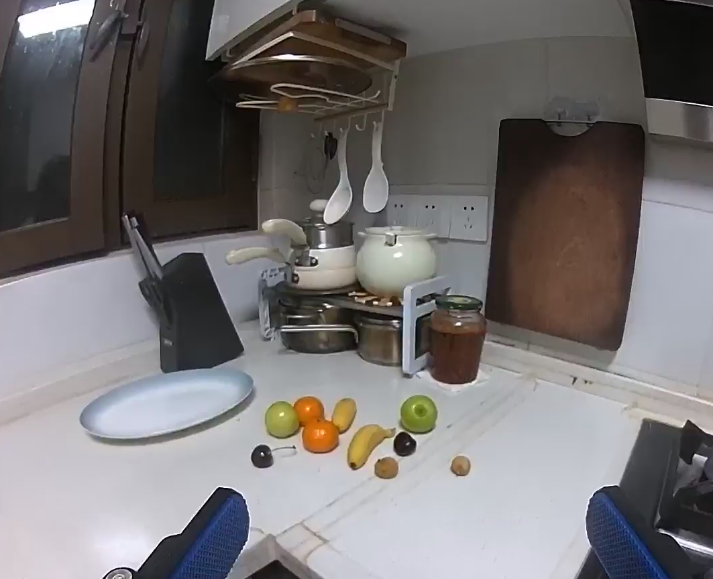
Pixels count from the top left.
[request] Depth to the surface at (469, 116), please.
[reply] The depth is 29.8in.
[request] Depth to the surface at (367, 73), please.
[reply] The depth is 27.0in.
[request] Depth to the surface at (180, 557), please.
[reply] The depth is 2.8in.
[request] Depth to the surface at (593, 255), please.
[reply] The depth is 23.6in.
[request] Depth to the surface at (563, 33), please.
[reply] The depth is 23.1in.
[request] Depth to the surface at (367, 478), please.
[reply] The depth is 17.3in.
